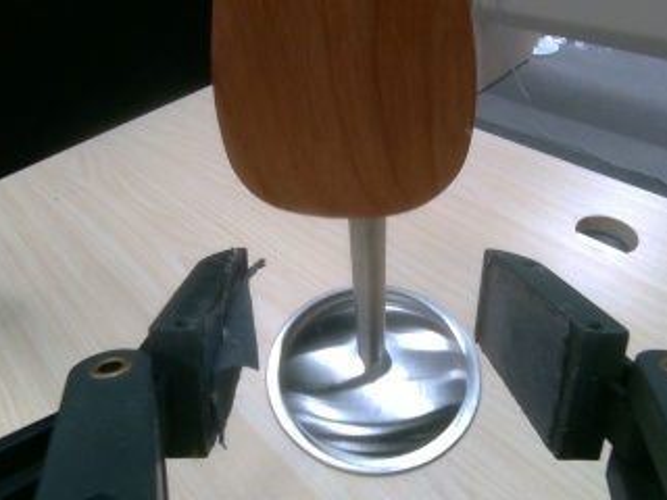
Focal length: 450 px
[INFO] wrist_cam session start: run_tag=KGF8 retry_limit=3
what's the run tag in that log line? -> The run tag is KGF8.
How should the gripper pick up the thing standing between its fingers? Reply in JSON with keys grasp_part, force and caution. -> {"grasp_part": "thin upright rod", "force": "gentle but firm", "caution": "keep it upright and watch the loose flap on the left finger pad"}
How much further from the lens than the point located at (347,98) is the pole located at (365,286)? -> approx. 133 mm
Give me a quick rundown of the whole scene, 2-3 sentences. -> Two dark gripper fingers are open on either side of a thin rod that joins a shiny round disc to a brown rounded piece above. It's all over a pale tabletop with an oblong cutout on the right. The left finger pad has a torn, loose flap, and the upper left background is very dark.
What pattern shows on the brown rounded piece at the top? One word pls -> Woodgrain
